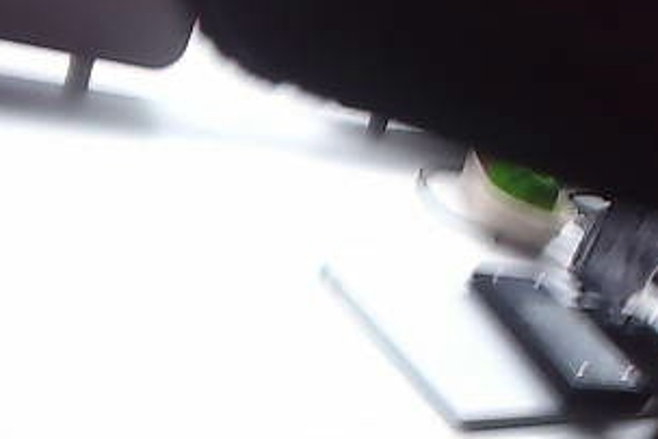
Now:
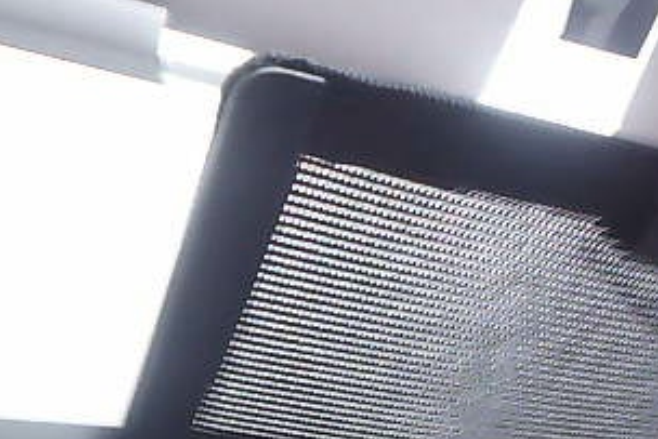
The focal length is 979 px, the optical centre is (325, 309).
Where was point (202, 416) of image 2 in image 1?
out of view
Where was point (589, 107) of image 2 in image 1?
hidden
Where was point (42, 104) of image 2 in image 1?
out of view
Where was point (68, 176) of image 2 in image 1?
out of view
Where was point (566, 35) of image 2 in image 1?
out of view
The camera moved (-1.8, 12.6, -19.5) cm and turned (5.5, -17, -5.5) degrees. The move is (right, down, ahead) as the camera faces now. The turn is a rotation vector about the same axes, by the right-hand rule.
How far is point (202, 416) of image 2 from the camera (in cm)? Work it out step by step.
Match in image 1: out of view, so can't triangulate
Depth ~ 47.0 cm
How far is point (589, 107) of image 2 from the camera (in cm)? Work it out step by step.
Match in image 1: hidden, so can't triangulate
Depth ~ 133.6 cm
